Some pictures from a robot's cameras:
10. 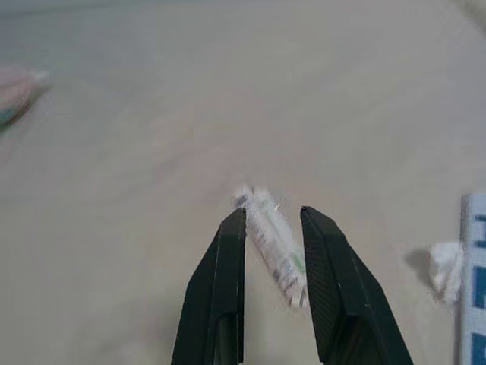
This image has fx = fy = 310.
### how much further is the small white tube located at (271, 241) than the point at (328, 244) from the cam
22.0 cm.

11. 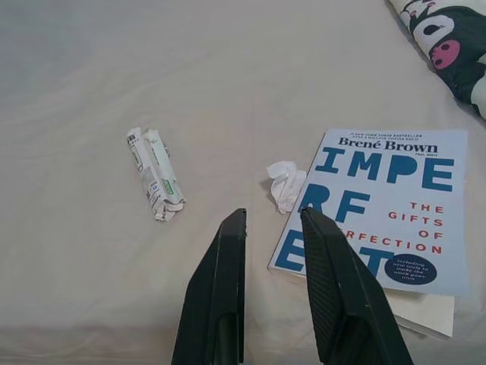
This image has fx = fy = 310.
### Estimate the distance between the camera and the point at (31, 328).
29.3 cm.

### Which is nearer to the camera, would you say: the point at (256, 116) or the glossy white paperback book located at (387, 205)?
The glossy white paperback book located at (387, 205).

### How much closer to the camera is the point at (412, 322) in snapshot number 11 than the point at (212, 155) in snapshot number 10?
18.3 cm.

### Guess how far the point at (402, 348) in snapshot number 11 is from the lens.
6.0 cm.

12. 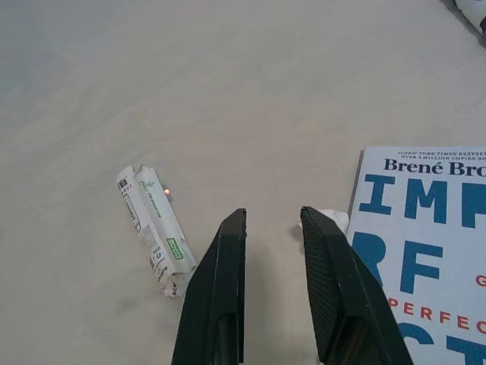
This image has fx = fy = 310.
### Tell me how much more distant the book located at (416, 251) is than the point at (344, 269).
14.7 cm.

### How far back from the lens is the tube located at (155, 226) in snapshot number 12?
27.9 cm.

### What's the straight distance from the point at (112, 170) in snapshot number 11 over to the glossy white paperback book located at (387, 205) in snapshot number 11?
31.3 cm.

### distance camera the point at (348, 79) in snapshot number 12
35.1 cm.

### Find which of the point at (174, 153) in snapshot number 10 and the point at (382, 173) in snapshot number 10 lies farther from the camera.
The point at (174, 153) in snapshot number 10.

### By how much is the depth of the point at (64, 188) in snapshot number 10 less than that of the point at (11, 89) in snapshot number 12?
6.9 cm.

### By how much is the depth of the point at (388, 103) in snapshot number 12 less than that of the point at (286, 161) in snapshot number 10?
6.3 cm.

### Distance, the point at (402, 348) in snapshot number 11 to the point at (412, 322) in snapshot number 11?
20.5 cm.

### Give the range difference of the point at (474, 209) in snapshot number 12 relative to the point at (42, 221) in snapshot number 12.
-10.3 cm.

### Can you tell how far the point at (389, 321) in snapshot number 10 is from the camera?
6.5 cm.

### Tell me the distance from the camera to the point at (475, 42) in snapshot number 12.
34.3 cm.

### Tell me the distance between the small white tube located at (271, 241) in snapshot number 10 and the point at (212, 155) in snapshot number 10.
15.9 cm.

